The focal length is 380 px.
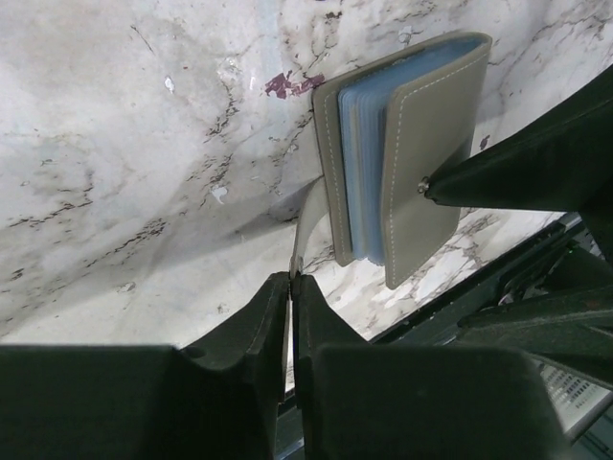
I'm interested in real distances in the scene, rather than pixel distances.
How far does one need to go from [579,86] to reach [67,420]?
0.33 metres

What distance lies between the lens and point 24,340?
137 mm

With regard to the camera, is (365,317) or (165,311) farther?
(365,317)

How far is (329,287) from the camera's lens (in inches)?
8.86

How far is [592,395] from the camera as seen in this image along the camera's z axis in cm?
75.8

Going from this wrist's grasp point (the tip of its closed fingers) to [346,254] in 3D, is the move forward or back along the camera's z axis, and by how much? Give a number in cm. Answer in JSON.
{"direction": "forward", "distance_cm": 6.0}

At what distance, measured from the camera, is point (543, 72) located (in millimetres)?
226

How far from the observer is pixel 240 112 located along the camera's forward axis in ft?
0.44

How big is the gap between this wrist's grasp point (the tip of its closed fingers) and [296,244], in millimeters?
20

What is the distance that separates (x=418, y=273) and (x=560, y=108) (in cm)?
15.4

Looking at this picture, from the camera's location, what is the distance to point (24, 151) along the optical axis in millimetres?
106

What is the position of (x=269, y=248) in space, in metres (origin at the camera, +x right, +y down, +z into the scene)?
(-0.019, 0.007, 0.181)

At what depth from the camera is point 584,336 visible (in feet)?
0.40

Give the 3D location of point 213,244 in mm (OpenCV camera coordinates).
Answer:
(-41, 4, 161)

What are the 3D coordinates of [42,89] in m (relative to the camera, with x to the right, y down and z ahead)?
(-0.073, -0.039, 0.101)

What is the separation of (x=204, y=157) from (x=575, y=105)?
144 millimetres

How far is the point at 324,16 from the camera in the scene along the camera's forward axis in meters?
0.13

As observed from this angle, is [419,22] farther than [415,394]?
Yes

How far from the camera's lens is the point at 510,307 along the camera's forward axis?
0.12 metres

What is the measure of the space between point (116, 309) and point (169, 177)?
0.06 meters

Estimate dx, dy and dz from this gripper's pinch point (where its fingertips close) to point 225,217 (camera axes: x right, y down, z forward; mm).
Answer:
(-28, -26, 7)

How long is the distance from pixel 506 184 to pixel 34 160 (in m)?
0.18

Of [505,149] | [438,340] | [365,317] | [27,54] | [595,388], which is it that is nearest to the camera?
[27,54]

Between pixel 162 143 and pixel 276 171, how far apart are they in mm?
48

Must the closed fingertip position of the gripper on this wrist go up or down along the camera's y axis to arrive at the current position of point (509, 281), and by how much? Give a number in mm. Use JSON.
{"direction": "down", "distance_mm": 29}

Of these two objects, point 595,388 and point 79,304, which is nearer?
point 79,304

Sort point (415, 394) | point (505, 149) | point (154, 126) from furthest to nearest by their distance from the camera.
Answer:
1. point (505, 149)
2. point (154, 126)
3. point (415, 394)
